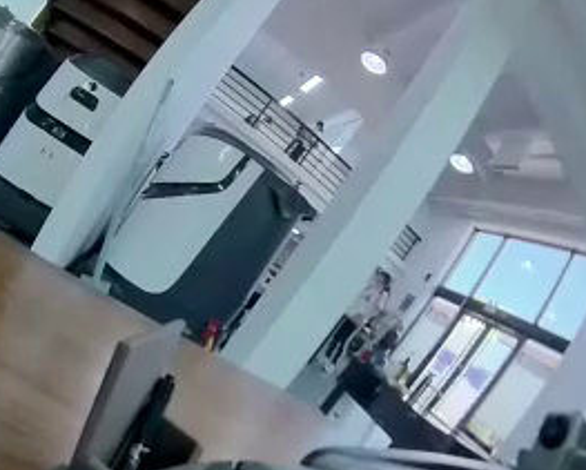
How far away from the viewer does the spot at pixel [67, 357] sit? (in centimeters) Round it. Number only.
31
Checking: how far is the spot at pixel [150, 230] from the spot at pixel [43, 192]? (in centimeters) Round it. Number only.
71
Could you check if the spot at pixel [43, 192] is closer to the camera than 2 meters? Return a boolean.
true
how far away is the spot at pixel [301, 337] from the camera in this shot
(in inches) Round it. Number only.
45
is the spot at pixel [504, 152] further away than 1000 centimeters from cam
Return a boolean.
false
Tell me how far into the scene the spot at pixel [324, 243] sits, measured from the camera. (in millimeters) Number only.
1194
